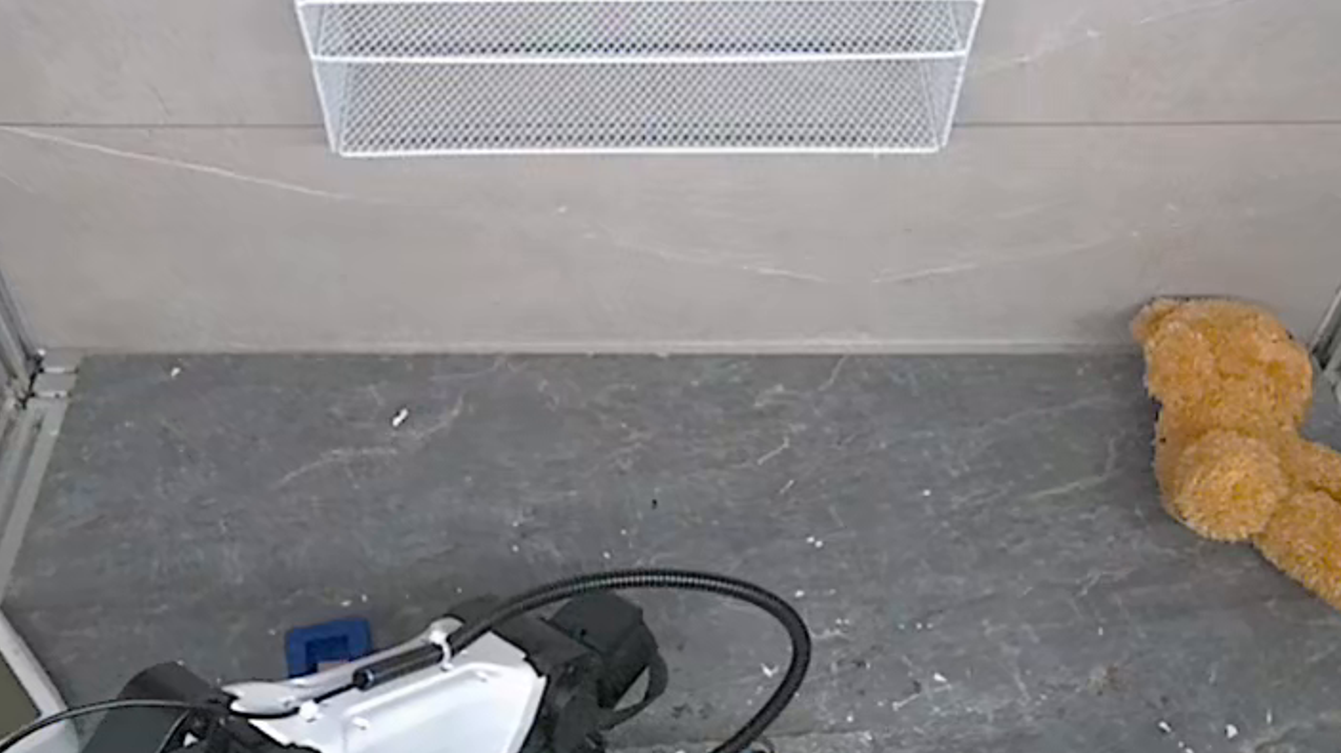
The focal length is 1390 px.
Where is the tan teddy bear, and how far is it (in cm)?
(1221, 477), 95.4 cm
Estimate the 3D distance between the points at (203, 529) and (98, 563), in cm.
8.4
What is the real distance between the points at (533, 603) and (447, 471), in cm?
47.6
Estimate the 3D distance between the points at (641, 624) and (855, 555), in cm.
33.2
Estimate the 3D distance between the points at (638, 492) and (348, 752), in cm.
61.4
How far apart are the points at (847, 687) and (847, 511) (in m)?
0.165
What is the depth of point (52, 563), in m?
1.097
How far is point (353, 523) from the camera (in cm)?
112.5
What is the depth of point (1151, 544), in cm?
111.3
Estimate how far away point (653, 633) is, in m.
0.821
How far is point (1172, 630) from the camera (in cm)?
105.2
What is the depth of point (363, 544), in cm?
110.8
